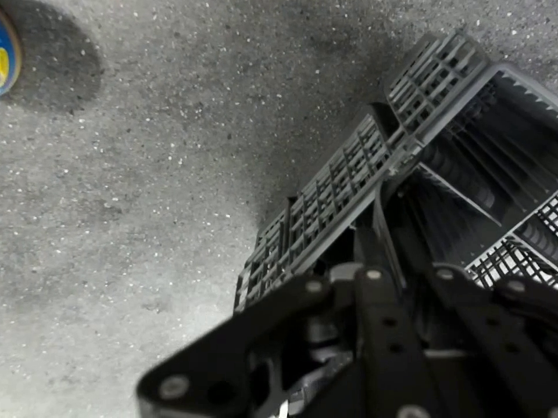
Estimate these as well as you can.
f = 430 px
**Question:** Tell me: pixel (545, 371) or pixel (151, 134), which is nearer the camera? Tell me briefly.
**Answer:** Looks like pixel (545, 371).

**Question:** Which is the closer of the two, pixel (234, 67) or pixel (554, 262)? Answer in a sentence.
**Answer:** I'd say pixel (554, 262).

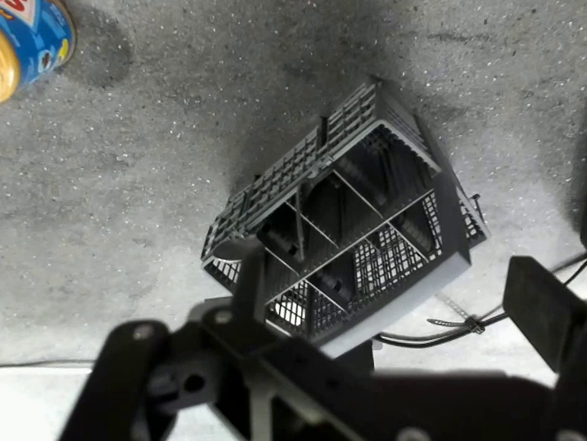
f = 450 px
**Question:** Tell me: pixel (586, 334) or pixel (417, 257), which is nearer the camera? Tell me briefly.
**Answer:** Looks like pixel (586, 334).

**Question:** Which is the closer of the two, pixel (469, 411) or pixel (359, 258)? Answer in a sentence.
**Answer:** I'd say pixel (469, 411).

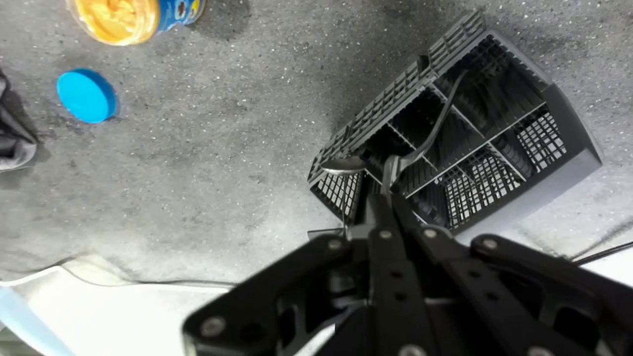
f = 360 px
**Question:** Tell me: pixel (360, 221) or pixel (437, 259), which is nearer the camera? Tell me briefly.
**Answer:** Looks like pixel (437, 259).

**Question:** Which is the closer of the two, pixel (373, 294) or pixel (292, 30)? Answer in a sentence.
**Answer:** I'd say pixel (373, 294).

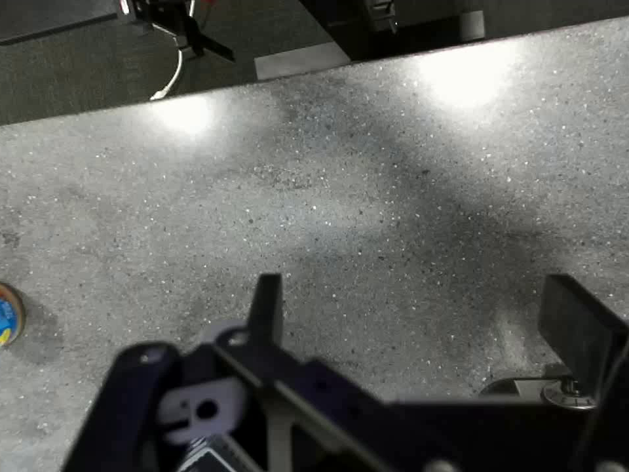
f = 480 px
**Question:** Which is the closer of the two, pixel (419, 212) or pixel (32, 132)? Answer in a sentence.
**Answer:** I'd say pixel (419, 212).

